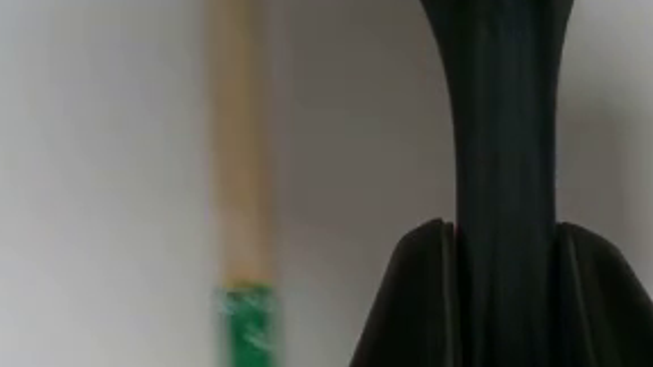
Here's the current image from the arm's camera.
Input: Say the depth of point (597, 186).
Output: 18.5 cm
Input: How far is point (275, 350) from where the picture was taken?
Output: 20.6 cm
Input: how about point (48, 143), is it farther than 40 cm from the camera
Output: no
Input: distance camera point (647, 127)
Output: 18.3 cm
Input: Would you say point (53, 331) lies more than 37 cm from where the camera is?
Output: no
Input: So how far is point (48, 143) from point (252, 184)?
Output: 6.0 cm
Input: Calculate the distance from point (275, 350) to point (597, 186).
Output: 9.8 cm
